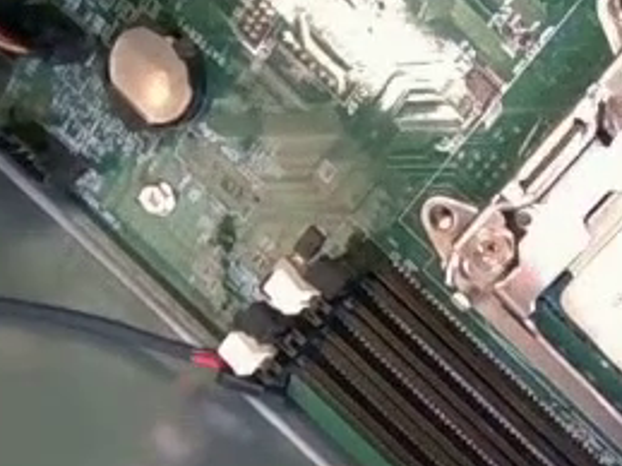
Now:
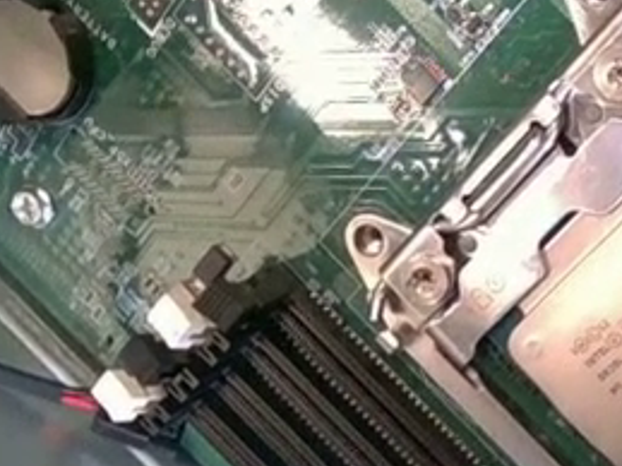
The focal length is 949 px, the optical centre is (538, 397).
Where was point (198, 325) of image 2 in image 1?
[306, 293]
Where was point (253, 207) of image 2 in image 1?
[343, 193]
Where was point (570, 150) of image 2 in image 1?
[607, 140]
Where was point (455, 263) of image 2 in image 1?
[514, 235]
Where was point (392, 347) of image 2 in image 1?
[464, 306]
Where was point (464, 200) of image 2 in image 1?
[521, 184]
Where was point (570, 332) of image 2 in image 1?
[611, 289]
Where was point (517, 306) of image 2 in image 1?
[567, 269]
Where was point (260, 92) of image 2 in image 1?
[347, 98]
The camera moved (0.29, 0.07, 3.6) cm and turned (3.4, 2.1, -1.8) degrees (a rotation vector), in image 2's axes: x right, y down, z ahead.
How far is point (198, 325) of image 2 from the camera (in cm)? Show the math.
Match in image 1: (306, 293)
Lens distortion: small
Corrected for the turn = (306, 293) rotated by (-3.4, -2.1, 1.8) degrees = (273, 341)
Disparity in x = 273 - 198 = 75 px
Pixels from centre = 273 - 538 = -265 px
Depth = (focal length × move right - pixels from centre × move ahead) / disparity = (949 × 0.29 - (-265) × 3.6) / 75 = (275.21 - (-954)) / 75 = 1229.21 / 75 = 16.4 cm
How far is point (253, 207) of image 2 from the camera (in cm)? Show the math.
Match in image 1: (343, 193)
Lens distortion: small
Corrected for the turn = (343, 193) rotated by (-3.4, -2.1, 1.8) degrees = (314, 243)
Disparity in x = 314 - 253 = 61 px
Pixels from centre = 314 - 538 = -224 px
Depth = (focal length × move right - pixels from centre × move ahead) / disparity = (949 × 0.29 - (-224) × 3.6) / 61 = (275.21 - (-806.4)) / 61 = 1081.61 / 61 = 17.7 cm
